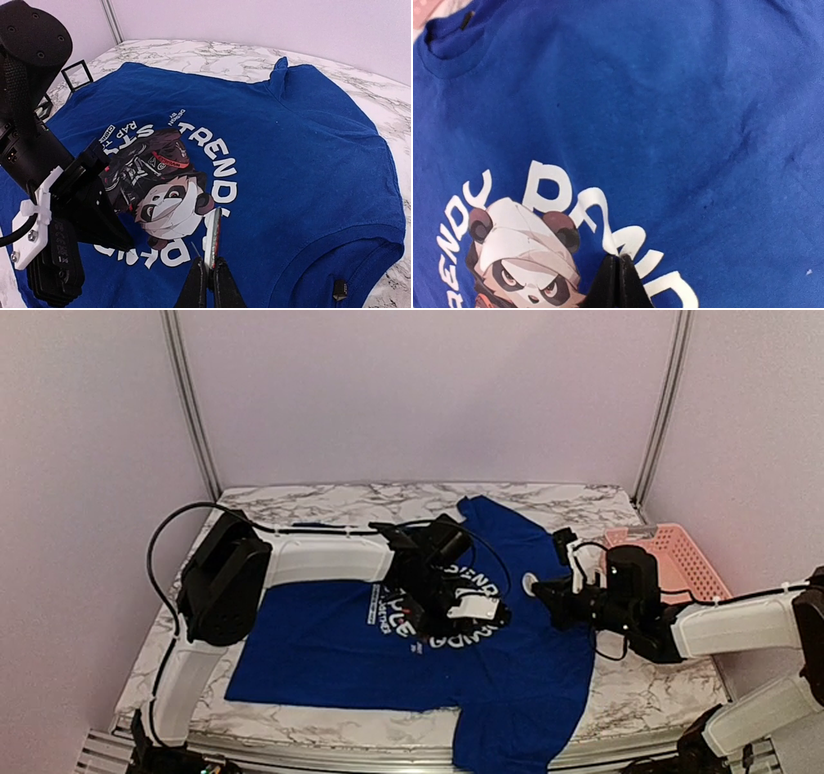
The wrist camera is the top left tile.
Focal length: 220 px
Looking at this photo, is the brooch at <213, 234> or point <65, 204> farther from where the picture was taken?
Point <65, 204>
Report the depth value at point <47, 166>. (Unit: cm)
13.9 centimetres
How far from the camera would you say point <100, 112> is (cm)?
39.0 centimetres
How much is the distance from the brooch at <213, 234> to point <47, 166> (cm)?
13.8 centimetres
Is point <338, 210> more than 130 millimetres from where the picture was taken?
Yes
